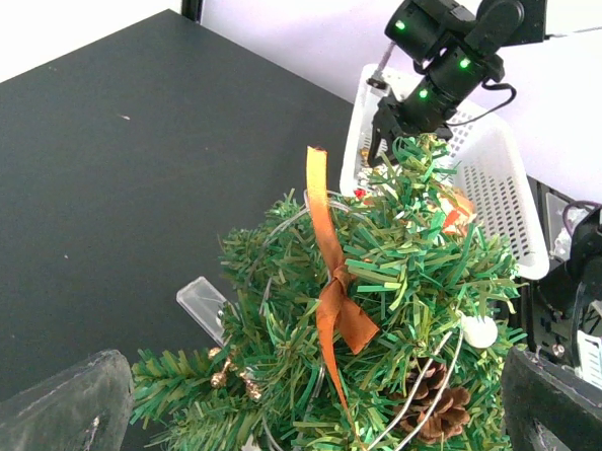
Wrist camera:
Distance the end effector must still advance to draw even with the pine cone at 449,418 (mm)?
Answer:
Around 55 millimeters forward.
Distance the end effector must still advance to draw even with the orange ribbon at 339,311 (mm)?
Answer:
Around 68 millimeters forward.
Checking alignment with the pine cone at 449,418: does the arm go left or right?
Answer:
Pretty sure it's right.
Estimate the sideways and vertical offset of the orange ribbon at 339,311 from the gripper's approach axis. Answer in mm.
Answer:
The gripper should go 8 millimeters right and 31 millimeters down.
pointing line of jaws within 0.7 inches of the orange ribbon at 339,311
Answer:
No.
